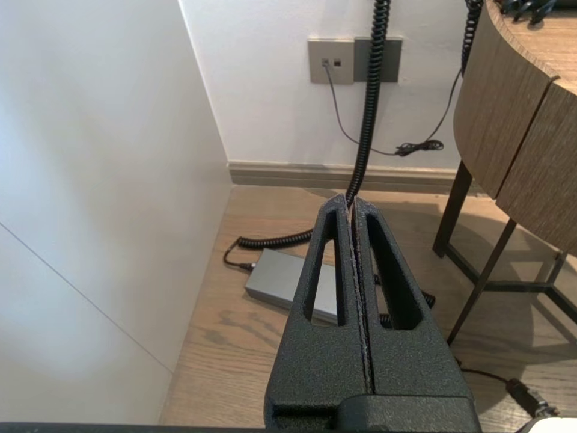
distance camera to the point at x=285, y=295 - 31 inches.
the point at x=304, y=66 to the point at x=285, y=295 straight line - 18 inches.
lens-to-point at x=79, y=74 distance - 19 inches.
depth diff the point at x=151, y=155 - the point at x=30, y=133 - 9 inches.
